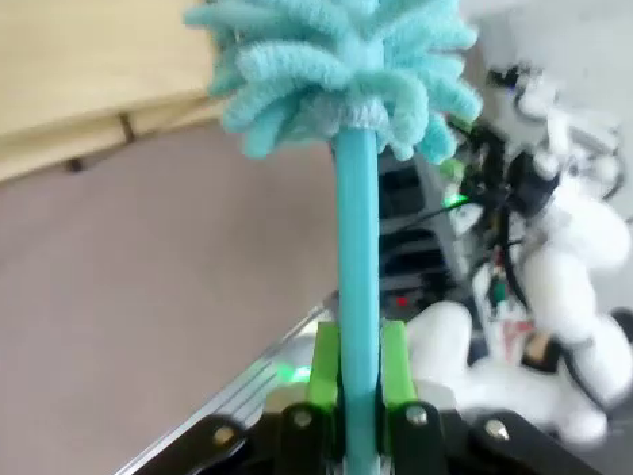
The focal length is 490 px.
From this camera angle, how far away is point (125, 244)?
0.674m

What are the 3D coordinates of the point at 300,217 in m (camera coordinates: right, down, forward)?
(-0.032, -0.041, 0.997)

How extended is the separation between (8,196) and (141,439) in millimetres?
374

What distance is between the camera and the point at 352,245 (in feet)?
0.386

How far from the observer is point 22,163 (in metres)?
0.438

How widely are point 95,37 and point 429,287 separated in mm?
1831

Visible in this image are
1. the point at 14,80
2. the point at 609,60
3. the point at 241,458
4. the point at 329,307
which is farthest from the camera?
the point at 609,60

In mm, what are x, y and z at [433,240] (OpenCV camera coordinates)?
(475, 11, 1950)

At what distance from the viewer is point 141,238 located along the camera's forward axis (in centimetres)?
69.9

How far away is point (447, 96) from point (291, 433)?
3.53 inches

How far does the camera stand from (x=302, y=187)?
1.015 m

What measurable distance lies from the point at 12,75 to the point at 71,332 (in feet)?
1.357

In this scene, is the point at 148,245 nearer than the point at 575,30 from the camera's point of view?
Yes

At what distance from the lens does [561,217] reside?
0.668 m

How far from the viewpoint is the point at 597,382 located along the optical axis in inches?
30.70

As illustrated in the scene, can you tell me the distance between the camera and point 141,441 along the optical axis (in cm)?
62.5

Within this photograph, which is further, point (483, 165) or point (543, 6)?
point (543, 6)

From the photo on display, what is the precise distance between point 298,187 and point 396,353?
35.00 inches

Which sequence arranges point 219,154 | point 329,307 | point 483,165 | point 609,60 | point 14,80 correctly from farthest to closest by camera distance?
point 609,60 > point 329,307 > point 219,154 > point 483,165 > point 14,80

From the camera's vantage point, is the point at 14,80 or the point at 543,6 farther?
the point at 543,6

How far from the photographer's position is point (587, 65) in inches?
131.24

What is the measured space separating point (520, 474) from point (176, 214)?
727 millimetres

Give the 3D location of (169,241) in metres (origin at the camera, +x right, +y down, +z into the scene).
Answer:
(-0.229, 0.006, 0.738)
